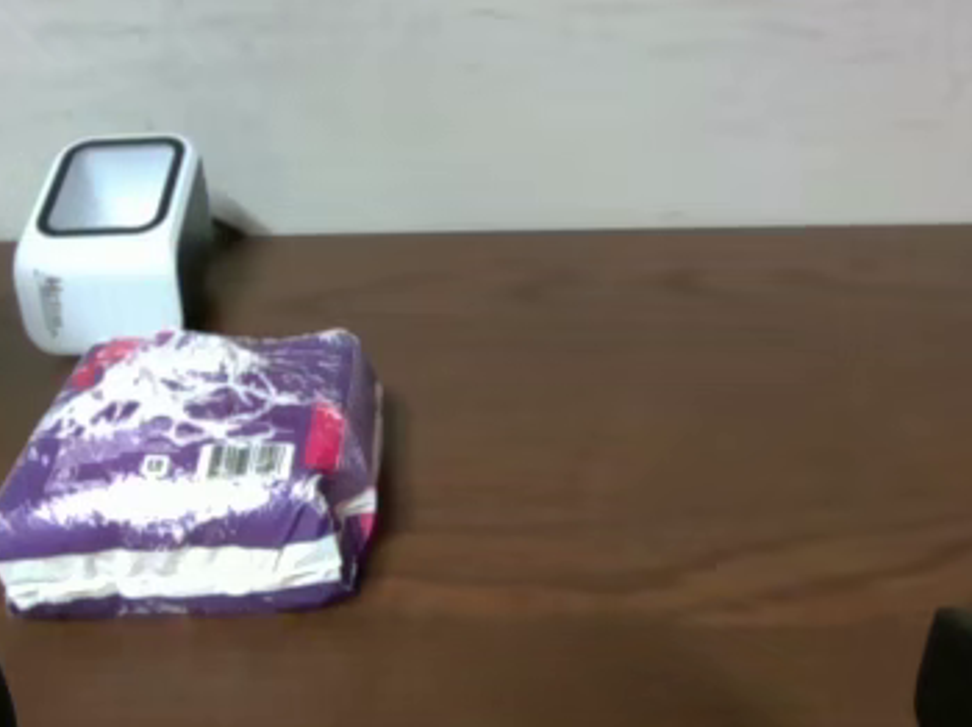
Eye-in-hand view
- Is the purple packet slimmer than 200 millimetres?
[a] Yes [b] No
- a
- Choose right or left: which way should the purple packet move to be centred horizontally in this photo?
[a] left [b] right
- b
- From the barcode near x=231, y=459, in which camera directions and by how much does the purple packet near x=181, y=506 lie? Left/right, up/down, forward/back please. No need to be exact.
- left by 14 millimetres, then down by 15 millimetres, then back by 11 millimetres
